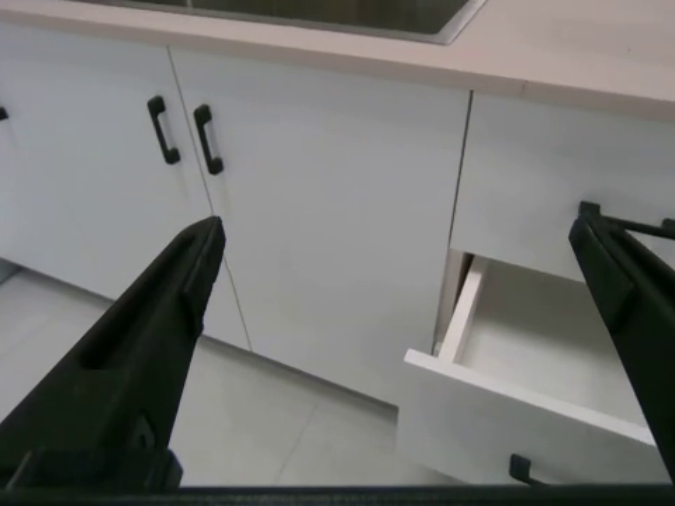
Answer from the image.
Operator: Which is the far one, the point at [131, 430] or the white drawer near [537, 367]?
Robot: The white drawer near [537, 367].
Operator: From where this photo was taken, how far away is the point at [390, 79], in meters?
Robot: 0.483 m.
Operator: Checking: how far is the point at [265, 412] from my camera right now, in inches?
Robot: 38.6 in.
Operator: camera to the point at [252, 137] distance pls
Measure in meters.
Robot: 0.617 m.
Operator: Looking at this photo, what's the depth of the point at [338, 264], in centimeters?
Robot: 69.5 cm.
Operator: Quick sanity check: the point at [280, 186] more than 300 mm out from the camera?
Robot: Yes.
